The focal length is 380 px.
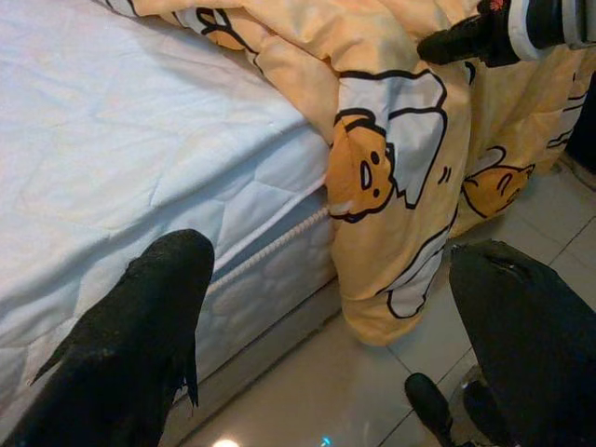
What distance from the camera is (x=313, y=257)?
1.647ft

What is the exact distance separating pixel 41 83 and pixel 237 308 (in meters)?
0.32

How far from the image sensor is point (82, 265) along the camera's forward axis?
30.6 cm

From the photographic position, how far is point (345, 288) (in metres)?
0.52

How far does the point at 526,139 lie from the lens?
667 millimetres

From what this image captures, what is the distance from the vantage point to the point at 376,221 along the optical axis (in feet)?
1.34

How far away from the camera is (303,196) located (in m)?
0.41

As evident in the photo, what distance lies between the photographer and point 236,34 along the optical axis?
0.37 m

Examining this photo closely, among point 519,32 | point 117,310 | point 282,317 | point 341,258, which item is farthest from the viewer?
point 282,317

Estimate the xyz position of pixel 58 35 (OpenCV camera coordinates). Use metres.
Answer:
(-0.272, -0.215, 0.428)

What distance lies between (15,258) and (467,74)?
496mm

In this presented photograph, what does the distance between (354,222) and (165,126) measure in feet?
0.70

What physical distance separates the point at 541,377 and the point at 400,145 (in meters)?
0.33

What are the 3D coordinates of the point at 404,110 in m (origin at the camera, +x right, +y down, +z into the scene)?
(0.102, -0.114, 0.373)

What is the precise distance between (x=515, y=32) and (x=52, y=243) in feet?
1.35

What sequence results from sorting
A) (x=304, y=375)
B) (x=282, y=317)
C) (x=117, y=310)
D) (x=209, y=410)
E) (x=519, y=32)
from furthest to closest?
(x=304, y=375)
(x=209, y=410)
(x=282, y=317)
(x=519, y=32)
(x=117, y=310)

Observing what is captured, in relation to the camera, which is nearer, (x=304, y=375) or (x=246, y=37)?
(x=246, y=37)

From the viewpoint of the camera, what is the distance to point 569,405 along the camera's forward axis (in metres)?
0.06

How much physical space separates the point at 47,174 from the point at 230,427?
634 millimetres

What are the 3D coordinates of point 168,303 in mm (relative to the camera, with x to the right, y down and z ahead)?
(-25, 15, 73)

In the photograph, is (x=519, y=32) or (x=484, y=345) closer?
(x=484, y=345)

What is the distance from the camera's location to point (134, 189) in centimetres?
33.0

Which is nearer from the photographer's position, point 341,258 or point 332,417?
point 341,258
